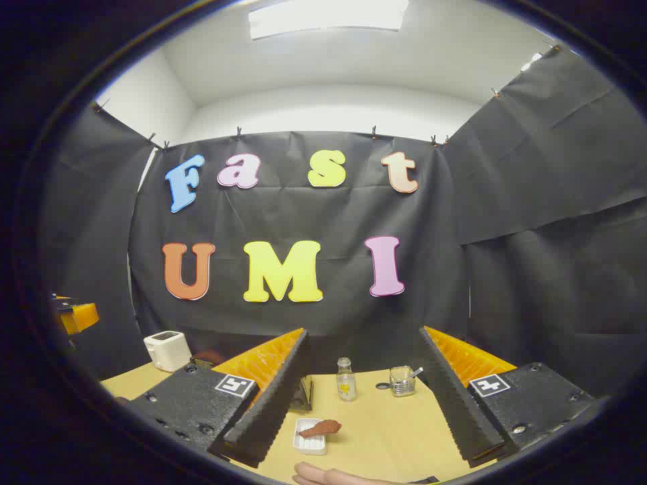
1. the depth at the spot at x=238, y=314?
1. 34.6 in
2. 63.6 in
1
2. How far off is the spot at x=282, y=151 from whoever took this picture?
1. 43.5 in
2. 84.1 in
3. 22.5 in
1
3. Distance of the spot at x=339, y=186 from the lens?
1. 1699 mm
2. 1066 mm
2
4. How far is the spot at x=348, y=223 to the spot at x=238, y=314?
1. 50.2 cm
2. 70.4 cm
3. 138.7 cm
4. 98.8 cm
2
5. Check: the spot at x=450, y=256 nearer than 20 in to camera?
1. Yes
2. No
2
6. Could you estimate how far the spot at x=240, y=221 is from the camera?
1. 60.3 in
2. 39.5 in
2
